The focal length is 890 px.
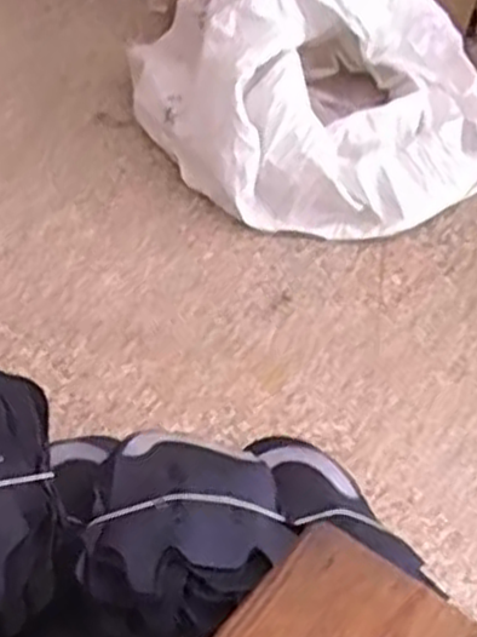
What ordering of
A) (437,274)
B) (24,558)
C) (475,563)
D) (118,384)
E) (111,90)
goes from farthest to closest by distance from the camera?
1. (111,90)
2. (437,274)
3. (118,384)
4. (475,563)
5. (24,558)

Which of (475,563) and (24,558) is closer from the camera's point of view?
(24,558)

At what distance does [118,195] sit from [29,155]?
16.5cm

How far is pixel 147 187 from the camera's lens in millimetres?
1409

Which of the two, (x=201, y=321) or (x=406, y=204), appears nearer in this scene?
(x=201, y=321)

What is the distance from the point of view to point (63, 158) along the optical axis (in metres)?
1.43

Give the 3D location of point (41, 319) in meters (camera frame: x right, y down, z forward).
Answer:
(-0.263, 0.000, 1.182)

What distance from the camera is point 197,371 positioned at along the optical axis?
1.15 meters

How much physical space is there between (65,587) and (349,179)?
0.80m

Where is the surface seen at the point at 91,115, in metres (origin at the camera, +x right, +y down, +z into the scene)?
(-0.249, -0.338, 1.535)

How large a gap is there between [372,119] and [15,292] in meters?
0.62

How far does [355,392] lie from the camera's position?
1167mm

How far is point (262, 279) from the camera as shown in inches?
50.69

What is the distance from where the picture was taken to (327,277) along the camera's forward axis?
130.9cm

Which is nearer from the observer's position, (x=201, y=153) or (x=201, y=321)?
(x=201, y=321)

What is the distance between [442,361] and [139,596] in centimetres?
61.8

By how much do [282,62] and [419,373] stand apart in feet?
1.69

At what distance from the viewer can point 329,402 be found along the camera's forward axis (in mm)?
1150

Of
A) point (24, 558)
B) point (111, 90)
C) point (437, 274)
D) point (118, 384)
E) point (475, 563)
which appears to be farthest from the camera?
point (111, 90)

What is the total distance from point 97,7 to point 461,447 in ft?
3.65

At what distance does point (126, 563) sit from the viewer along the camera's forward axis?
76.4 centimetres

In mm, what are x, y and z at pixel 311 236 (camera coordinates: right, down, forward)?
(107, -119, 1364)

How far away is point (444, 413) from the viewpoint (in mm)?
1165
